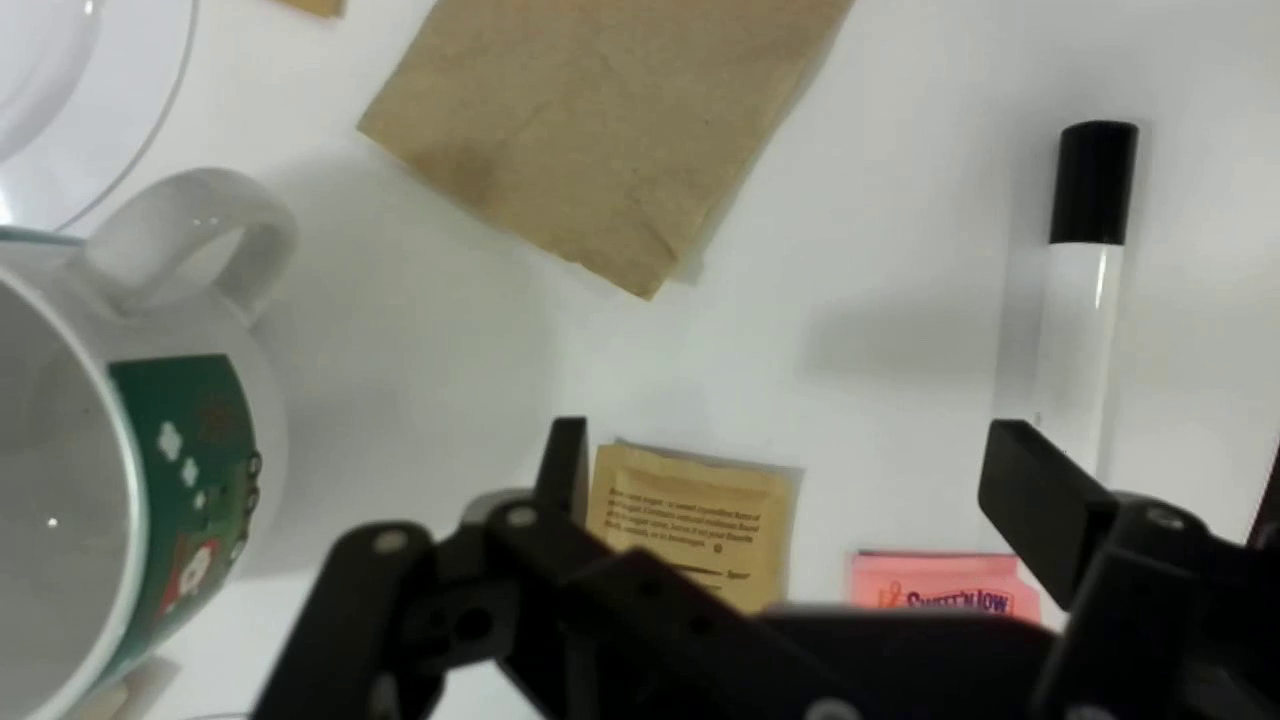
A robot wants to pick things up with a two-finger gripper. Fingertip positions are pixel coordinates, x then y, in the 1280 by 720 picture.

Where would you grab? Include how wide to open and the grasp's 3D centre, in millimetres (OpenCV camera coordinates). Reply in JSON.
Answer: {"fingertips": [[1024, 189], [1154, 180]], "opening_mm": 40, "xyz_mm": [138, -56, 229]}

